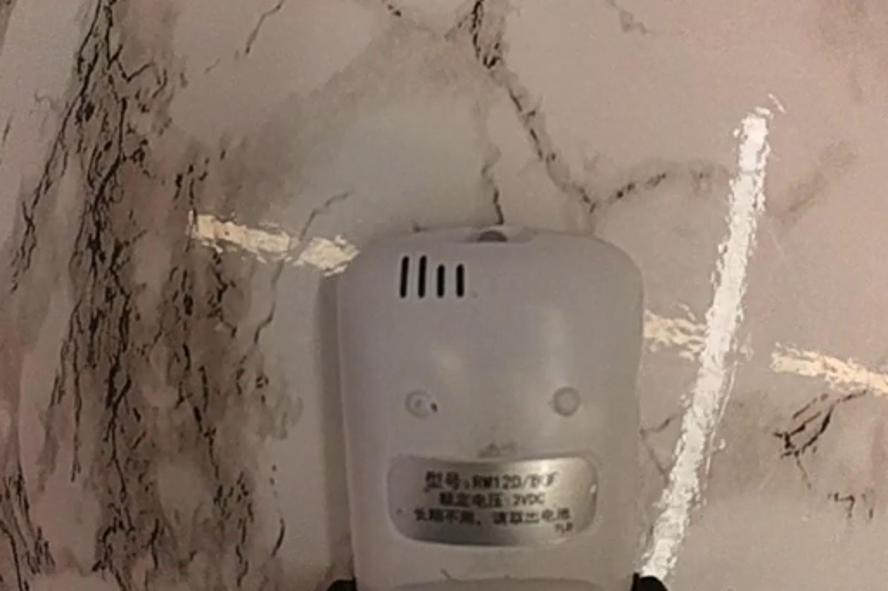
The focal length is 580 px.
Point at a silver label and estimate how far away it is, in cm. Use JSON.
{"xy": [541, 500], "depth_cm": 7.5}
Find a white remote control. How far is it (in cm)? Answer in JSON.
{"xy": [491, 341], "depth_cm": 7.4}
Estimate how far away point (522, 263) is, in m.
0.076
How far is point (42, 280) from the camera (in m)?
0.091
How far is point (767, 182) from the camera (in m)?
0.095
